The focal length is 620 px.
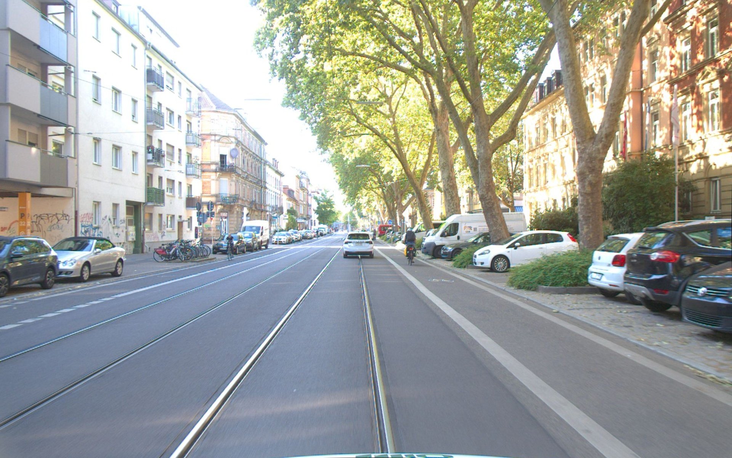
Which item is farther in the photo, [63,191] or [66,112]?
[63,191]

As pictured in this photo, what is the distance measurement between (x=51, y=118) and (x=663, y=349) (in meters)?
26.9

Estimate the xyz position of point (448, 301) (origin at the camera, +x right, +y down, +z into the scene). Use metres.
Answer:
(1.70, 1.61, 13.62)

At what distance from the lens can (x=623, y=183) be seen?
28636mm

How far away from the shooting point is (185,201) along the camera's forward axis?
177 ft

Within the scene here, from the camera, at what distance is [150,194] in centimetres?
4362

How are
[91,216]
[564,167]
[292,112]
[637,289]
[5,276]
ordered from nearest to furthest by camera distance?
[637,289], [5,276], [91,216], [292,112], [564,167]

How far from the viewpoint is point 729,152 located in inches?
1093

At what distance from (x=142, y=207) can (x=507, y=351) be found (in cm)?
3932

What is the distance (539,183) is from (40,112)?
43201mm

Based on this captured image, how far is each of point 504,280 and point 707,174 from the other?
16085 mm

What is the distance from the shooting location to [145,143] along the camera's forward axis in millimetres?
43395

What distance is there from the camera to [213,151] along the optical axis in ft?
240

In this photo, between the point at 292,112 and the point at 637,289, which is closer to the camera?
the point at 637,289

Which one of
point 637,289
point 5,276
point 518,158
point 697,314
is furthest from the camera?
point 518,158

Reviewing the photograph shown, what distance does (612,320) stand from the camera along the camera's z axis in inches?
429

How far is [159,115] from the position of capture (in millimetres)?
47764

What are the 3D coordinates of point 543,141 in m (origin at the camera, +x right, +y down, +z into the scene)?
(15.62, -7.26, 56.02)

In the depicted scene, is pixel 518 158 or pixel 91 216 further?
pixel 518 158

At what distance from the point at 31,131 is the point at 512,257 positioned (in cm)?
2247

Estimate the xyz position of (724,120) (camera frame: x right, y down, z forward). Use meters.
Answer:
(16.13, -4.57, 28.18)

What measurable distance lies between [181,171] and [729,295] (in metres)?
49.6

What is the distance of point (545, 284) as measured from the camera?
1568cm
